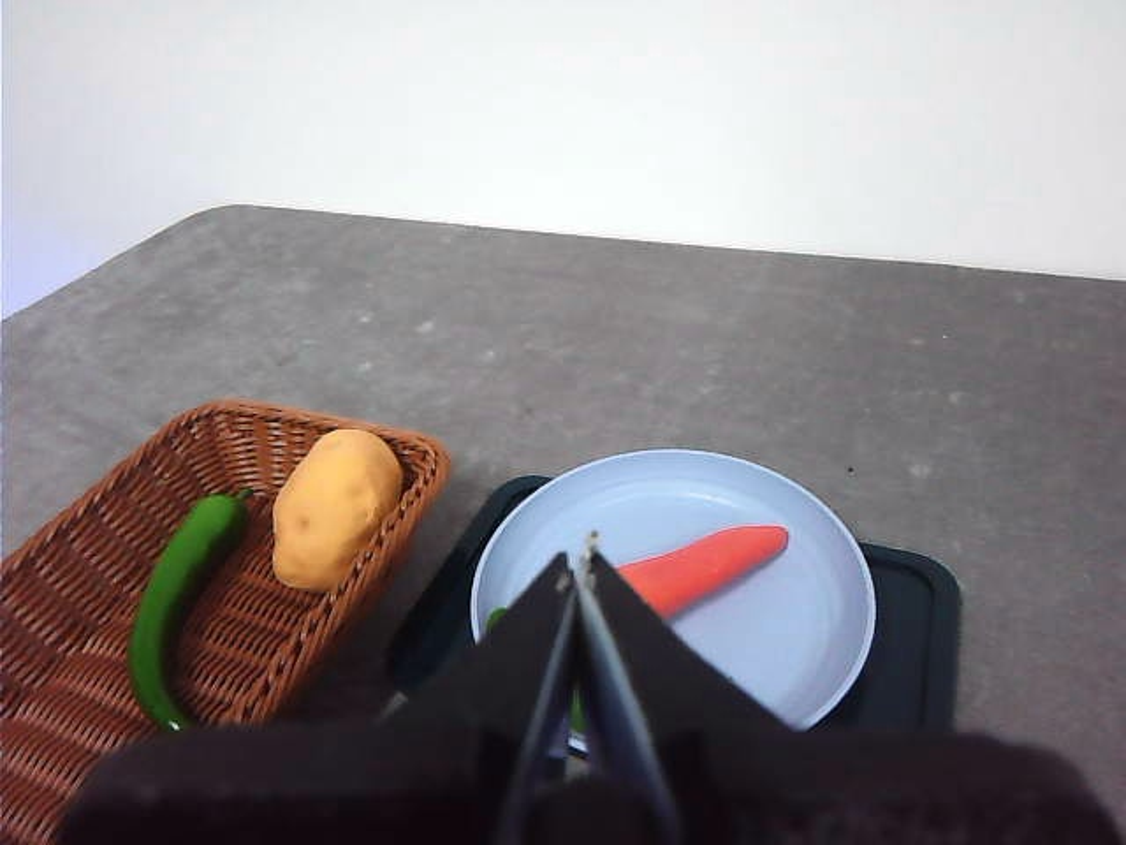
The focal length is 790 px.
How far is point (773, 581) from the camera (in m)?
0.424
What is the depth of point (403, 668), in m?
0.409
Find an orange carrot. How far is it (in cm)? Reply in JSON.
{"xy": [704, 569], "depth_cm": 40.7}
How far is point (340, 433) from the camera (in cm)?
44.4
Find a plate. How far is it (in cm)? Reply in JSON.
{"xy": [794, 632], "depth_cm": 39.7}
